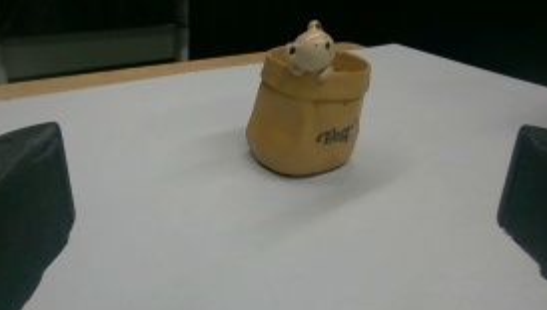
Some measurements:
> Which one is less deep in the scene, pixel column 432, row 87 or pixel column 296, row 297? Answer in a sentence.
Pixel column 296, row 297 sits closer.
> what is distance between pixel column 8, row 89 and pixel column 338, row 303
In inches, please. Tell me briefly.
Roughly 16.0 inches.
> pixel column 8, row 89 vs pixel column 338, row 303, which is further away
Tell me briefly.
Pixel column 8, row 89, by depth.
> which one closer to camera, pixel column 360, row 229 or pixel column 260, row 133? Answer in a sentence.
Pixel column 360, row 229 is closer.
